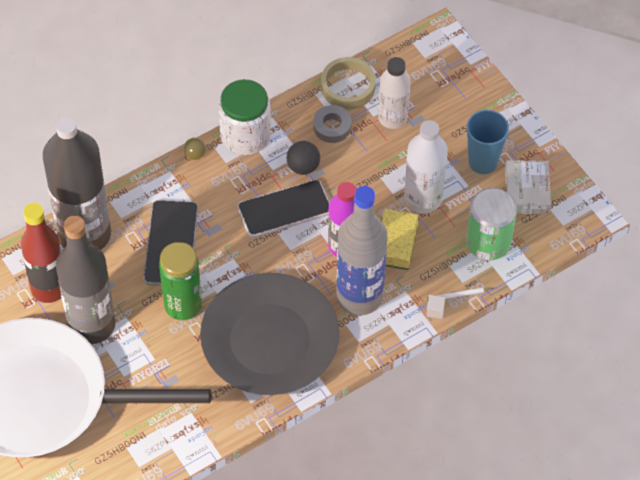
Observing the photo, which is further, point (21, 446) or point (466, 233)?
point (466, 233)

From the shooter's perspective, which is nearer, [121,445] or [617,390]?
[121,445]

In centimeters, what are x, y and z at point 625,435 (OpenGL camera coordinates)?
(59.2, -37.9, -403.8)

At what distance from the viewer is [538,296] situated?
13.769ft

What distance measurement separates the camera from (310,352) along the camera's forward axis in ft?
10.762

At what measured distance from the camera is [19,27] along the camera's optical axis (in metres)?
4.534

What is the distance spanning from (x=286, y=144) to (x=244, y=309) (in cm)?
32.7

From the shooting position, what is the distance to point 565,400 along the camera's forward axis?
4.076m

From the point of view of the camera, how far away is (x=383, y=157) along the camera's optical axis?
3.479 metres

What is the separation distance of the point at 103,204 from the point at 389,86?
511 mm

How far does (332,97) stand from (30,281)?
610 millimetres

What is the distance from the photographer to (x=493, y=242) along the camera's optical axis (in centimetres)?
332.5

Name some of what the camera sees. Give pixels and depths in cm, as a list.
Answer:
- bottle [40, 255]: 320.7 cm

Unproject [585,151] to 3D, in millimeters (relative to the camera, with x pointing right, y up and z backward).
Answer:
(558, 186, -4379)

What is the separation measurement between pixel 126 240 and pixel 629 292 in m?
1.246

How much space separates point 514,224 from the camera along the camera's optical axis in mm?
3328

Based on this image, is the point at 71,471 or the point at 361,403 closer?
the point at 71,471

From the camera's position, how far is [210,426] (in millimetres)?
3219
